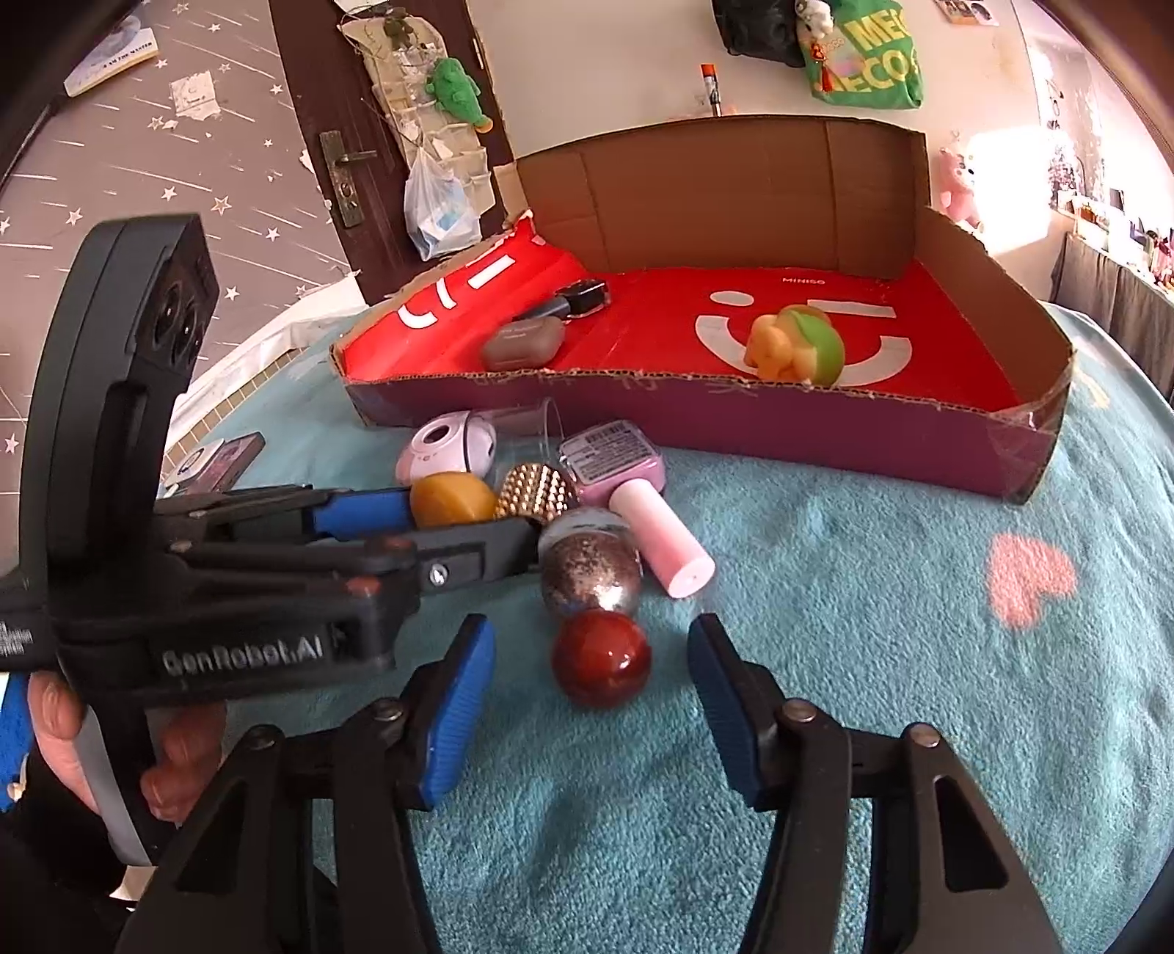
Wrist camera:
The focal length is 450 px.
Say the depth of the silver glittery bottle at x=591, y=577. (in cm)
About 11.4 cm.

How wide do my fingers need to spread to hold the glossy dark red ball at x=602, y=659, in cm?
roughly 2.5 cm

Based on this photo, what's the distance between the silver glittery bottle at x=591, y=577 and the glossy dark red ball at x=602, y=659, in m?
It comes to 0.021 m.

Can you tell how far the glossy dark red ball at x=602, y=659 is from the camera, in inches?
Around 4.1 in.

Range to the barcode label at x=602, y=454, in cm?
Roughly 16.5 cm.

